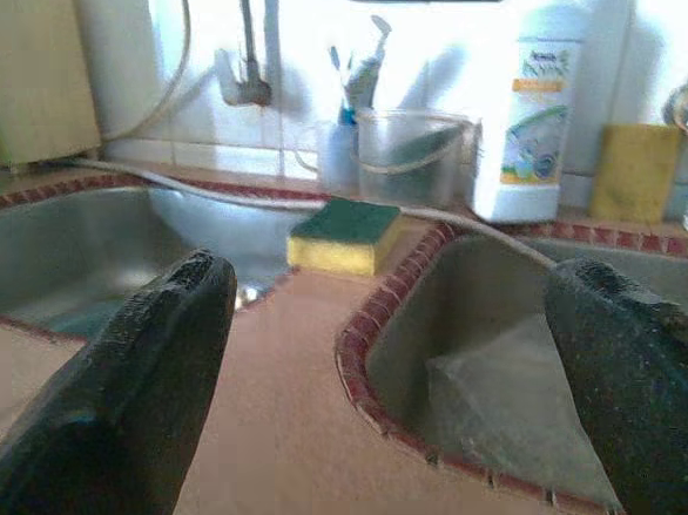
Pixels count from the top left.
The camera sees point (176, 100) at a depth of 26.2 in.
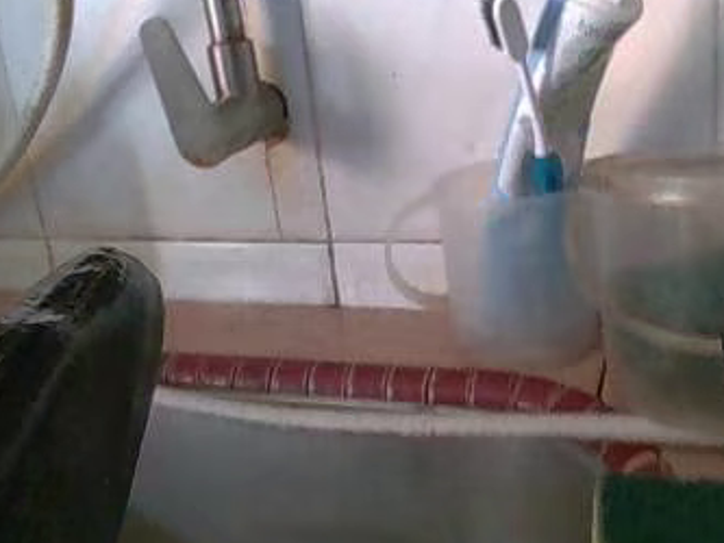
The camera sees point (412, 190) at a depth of 17.1 in.
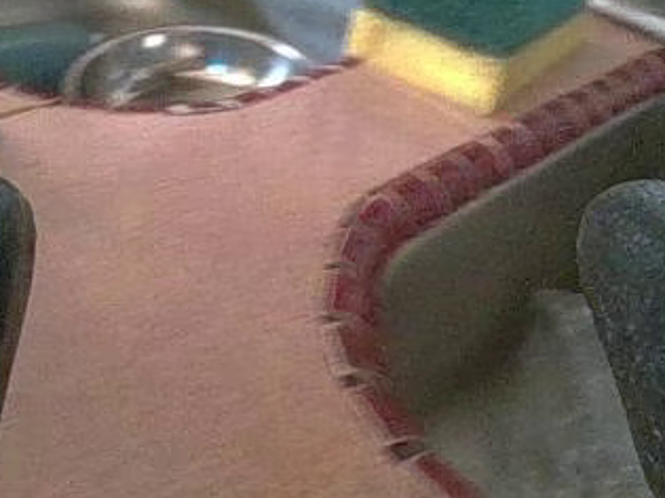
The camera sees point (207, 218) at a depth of 9.7 in.
